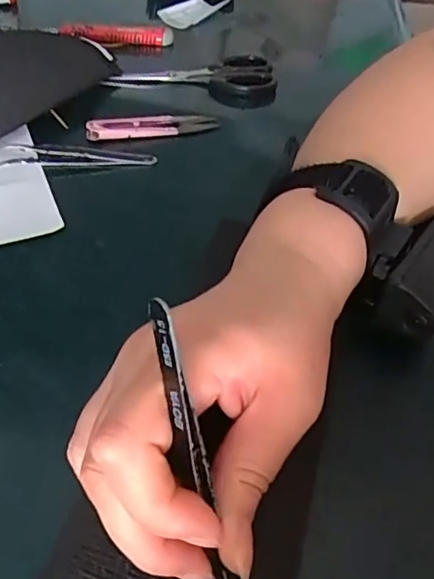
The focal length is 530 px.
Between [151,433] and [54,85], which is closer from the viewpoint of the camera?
[151,433]

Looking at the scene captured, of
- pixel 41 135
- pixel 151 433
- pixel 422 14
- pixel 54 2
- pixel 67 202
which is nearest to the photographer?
pixel 151 433

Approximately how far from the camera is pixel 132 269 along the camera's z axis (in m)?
0.300

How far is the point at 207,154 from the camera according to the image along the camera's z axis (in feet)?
1.314

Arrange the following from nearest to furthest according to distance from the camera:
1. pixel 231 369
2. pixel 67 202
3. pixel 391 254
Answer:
pixel 231 369
pixel 391 254
pixel 67 202

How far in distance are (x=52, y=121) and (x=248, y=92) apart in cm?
16.9

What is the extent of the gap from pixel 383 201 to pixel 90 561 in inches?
7.92

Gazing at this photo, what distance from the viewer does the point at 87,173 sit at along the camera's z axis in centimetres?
37.8

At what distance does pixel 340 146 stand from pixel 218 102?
0.685ft

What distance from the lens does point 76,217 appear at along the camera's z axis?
13.18 inches

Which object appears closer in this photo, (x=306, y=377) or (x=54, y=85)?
(x=306, y=377)

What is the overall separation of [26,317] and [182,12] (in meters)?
0.450

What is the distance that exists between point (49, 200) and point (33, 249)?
4.6 centimetres

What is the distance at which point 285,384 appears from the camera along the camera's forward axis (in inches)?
7.53

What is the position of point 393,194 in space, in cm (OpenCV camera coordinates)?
(8.5, -4.6, 26.8)

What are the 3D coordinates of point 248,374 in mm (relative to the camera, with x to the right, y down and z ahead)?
(10, 29, 185)

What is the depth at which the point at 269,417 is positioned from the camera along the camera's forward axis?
0.189 m

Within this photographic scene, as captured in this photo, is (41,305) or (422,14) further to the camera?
(422,14)

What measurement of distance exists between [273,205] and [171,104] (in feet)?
0.818

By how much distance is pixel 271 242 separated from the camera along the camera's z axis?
246 millimetres

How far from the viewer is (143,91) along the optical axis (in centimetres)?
47.2

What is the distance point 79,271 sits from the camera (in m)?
0.305

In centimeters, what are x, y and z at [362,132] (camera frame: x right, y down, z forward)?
(7.5, -8.2, 28.6)
